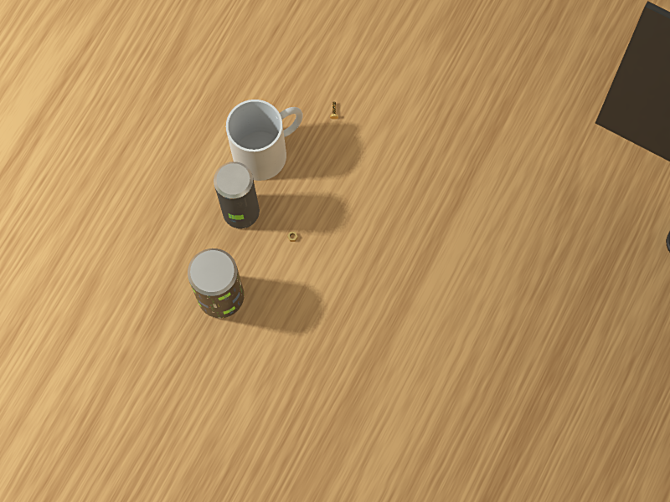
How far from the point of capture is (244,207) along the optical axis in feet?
6.008

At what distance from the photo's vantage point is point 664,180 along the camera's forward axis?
192.7 centimetres

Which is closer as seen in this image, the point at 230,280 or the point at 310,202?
the point at 230,280

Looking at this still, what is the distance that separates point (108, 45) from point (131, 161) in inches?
7.58

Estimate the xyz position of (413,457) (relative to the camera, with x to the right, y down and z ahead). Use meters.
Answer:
(0.106, 0.279, 1.809)

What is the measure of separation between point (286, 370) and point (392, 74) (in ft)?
1.550

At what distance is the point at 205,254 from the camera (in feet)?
5.821

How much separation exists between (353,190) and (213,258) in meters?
0.263

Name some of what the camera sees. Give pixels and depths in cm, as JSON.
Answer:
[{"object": "mug", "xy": [258, 133], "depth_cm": 195.4}]

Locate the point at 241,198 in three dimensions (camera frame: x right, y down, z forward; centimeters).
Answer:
(-12.5, -7.0, 179.7)

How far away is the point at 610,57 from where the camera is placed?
198.8cm

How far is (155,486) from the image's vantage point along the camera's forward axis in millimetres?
1803

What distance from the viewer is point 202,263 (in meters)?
1.770

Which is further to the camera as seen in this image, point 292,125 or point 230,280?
point 292,125

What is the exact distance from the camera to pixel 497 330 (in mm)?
1862

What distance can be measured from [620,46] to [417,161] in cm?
35.5

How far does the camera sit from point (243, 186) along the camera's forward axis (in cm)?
179.1
